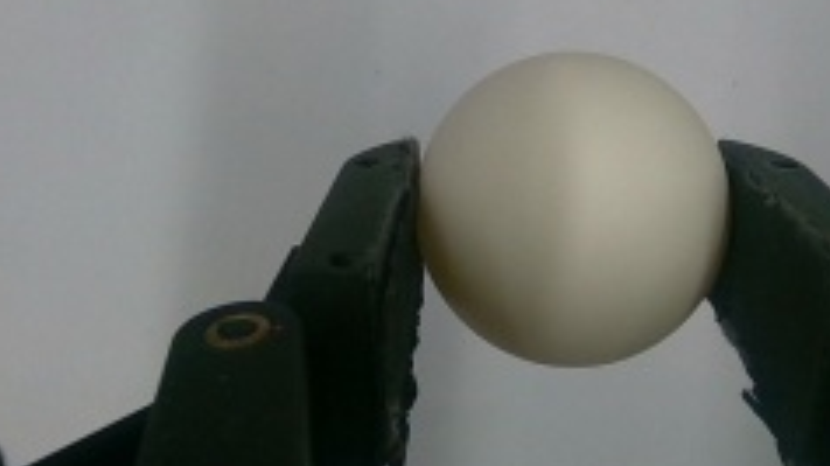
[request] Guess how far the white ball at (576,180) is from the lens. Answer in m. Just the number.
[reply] 0.077
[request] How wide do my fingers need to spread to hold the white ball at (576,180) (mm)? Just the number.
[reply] 34
